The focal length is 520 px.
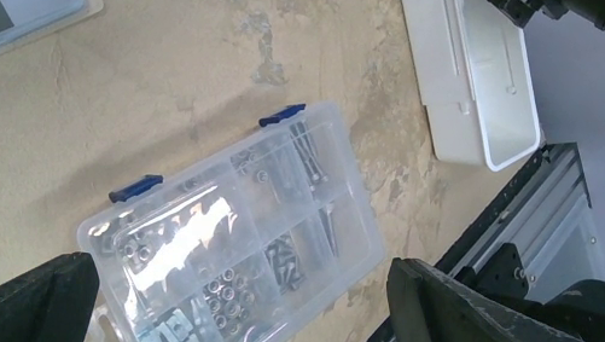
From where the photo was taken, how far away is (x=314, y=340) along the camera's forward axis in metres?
0.424

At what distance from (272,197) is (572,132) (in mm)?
514

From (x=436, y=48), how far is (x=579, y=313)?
25.5 centimetres

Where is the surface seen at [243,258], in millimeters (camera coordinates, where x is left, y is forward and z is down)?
(39, 336, 56)

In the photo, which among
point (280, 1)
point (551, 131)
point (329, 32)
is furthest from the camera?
point (551, 131)

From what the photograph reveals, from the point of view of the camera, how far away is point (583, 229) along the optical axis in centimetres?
72.3

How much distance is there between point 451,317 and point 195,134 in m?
0.277

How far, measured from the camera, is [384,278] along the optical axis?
1.571 feet

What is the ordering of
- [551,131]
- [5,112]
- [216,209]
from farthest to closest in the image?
[551,131]
[216,209]
[5,112]

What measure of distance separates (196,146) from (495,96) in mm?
325

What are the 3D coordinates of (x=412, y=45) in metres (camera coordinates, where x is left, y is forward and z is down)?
(-0.102, 0.499, -0.118)

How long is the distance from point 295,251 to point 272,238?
0.086 feet

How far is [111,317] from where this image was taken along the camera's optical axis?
29.0 cm

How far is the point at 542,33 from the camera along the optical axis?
65.8cm

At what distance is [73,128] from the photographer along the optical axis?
0.302m

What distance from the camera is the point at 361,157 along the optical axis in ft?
1.505

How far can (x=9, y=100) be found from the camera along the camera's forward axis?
11.01 inches

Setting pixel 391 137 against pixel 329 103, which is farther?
pixel 391 137

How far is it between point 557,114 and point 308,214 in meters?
0.476

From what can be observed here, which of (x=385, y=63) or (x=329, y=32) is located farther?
(x=385, y=63)

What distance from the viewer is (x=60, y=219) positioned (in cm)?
29.7

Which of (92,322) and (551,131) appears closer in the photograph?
(92,322)

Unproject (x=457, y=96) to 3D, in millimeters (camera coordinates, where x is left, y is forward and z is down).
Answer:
(-138, 479, -67)
